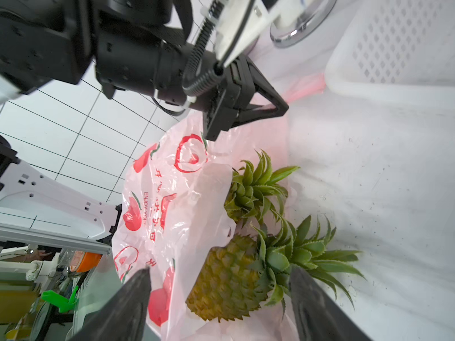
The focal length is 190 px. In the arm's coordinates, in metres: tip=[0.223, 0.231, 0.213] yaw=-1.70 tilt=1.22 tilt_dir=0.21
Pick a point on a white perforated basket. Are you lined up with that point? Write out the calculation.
White perforated basket: pixel (416, 53)
Spot straight below the gripper: (335, 303)
Error right in the image: about 0.181 m
Error up in the image: about 0.243 m
Image right, in the arm's axes = (cos(yaw), sin(yaw)) = (cos(-1.70), sin(-1.70)) = (-0.129, -0.992)
Image up, in the arm's axes = (-sin(yaw), cos(yaw)) = (0.992, -0.129)
Move = error right * image right + error up * image up = 0.181 * (-0.129, -0.992) + 0.243 * (0.992, -0.129) = (0.218, -0.211) m
Goal = tip + move = (0.223, 0.231) + (0.218, -0.211) = (0.441, 0.020) m
Distance to move = sqrt(0.218^2 + (-0.211)^2) = 0.303 m
Lined up (within 0.02 m)? 0.303 >= 0.02, so no
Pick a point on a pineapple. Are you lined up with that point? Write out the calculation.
Pineapple: pixel (245, 270)
Spot straight below the gripper: (335, 303)
Error right in the image: about -0.060 m
Error up in the image: about 0.026 m
Image right, in the arm's axes = (cos(yaw), sin(yaw)) = (cos(-1.70), sin(-1.70)) = (-0.129, -0.992)
Image up, in the arm's axes = (-sin(yaw), cos(yaw)) = (0.992, -0.129)
Move = error right * image right + error up * image up = -0.060 * (-0.129, -0.992) + 0.026 * (0.992, -0.129) = (0.034, 0.056) m
Goal = tip + move = (0.223, 0.231) + (0.034, 0.056) = (0.257, 0.287) m
Distance to move = sqrt(0.034^2 + 0.056^2) = 0.066 m
Lined up (within 0.02 m)? 0.066 >= 0.02, so no
